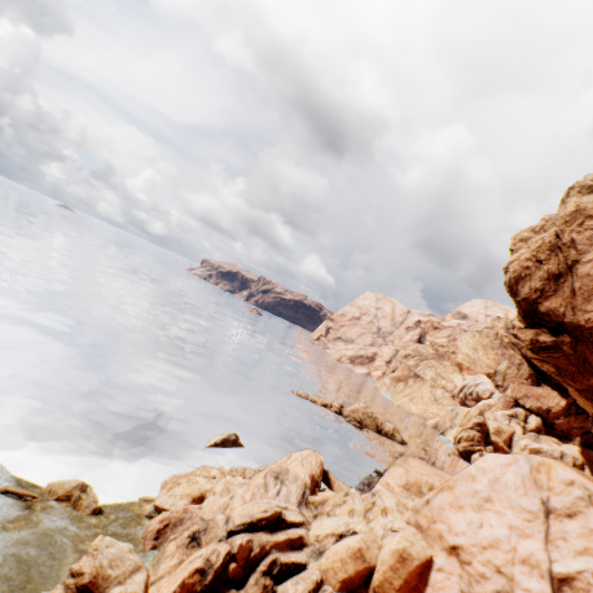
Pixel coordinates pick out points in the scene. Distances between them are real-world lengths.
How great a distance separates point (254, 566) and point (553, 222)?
46425 mm

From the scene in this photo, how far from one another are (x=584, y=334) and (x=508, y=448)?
127 ft

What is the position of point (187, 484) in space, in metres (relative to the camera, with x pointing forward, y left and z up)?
(18.98, 4.99, -8.71)

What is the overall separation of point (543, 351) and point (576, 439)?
41281 mm

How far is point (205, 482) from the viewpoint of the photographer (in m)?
19.6

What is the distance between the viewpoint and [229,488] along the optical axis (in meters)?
18.2

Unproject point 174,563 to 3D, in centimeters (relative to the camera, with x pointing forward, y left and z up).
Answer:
(1406, 416, -917)

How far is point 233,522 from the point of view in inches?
546

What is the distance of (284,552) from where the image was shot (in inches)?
534

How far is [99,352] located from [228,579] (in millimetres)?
31310

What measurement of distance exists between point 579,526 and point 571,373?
34.6 m

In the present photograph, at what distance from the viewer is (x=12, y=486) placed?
17.6 m

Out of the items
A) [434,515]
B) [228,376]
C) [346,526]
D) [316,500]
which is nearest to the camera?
[434,515]

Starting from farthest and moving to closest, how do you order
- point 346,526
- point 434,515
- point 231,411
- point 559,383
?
point 559,383 > point 231,411 > point 346,526 > point 434,515

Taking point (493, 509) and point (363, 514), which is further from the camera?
point (363, 514)

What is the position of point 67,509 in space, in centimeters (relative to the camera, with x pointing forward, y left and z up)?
(1757, 958, -901)

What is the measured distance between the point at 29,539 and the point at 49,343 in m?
24.9

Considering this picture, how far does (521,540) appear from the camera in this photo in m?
11.3

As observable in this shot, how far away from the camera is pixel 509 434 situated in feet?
219

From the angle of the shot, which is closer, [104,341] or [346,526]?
[346,526]

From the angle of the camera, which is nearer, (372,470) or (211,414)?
(211,414)

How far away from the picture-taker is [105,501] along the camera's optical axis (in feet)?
63.5

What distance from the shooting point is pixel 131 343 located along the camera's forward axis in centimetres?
4695
